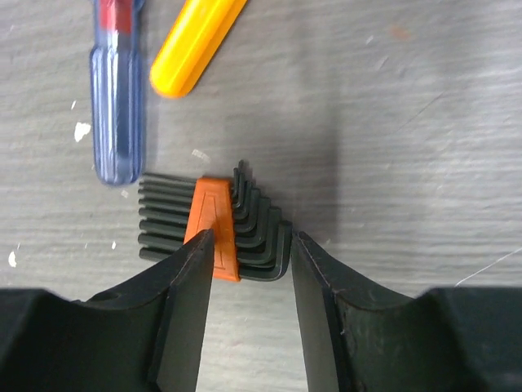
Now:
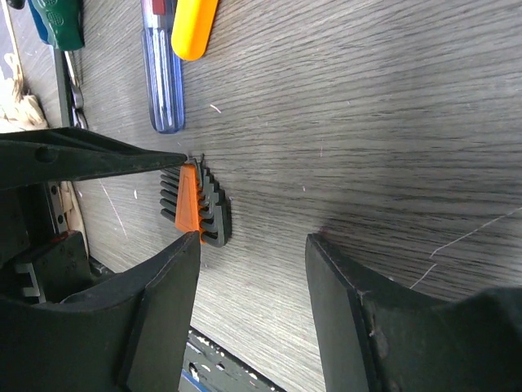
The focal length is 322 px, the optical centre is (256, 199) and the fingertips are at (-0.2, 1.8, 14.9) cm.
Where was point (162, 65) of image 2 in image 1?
[120, 96]
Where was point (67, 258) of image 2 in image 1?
out of view
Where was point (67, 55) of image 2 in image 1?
out of view
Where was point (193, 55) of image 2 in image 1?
[179, 91]
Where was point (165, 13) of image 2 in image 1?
[132, 31]
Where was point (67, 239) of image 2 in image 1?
out of view
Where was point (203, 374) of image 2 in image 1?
out of view
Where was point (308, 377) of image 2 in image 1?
out of view
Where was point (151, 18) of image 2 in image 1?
[110, 34]
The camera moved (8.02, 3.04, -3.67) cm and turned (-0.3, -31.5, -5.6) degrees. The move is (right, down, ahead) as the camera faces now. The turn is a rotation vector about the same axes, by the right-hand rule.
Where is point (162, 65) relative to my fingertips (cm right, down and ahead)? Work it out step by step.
In image 1: (120, 96)
Lens distortion: small
Without the rotation = (120, 96) rotated by (0.3, 31.5, 5.6) degrees = (314, 97)
Shift in x = 314 - 162 = 152 px
Pixels from centre = 314 - 256 = 58 px
Depth = (focal length × move right - pixels from centre × move ahead) / shift = (322 × 8.02 - 58 × (-3.67)) / 152 = (2582.44 - (-212.86)) / 152 = 2795.3 / 152 = 18.4 cm
Right of the camera = (x - centre x) × depth / focal length = (162 - 256) × 18.4 / 322 = -5.4 cm
Down from the camera = (y - centre y) × depth / focal length = (65 - 199) × 18.4 / 322 = -7.7 cm
Offset = (right, down, depth) - fingertips = (-5.4, -7.7, 18.4) - (-0.2, 1.8, 14.9) = (-5.2, -9.5, 3.5) cm
Would the fingertips close on that exact spot? no
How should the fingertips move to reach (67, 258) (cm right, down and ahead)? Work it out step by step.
In image 1: out of view, so can't triangulate
Depth by eye ≈ 20.3 cm
Right of the camera ≈ -12.1 cm
Down from the camera ≈ 3.8 cm
Offset = (right, down, depth) - fingertips = (-12.1, 3.8, 20.3) - (-0.2, 1.8, 14.9) = (-11.9, 2.0, 5.4) cm
Would the fingertips close on that exact spot? no
